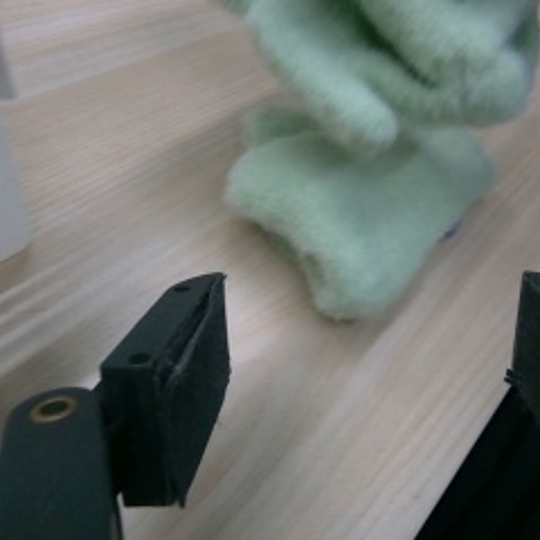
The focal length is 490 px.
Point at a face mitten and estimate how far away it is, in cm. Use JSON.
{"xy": [356, 212], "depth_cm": 15.3}
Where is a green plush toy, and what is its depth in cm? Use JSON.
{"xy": [361, 174], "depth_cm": 16.2}
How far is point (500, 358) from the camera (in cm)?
17.5
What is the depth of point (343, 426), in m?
0.14
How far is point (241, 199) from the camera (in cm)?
15.3
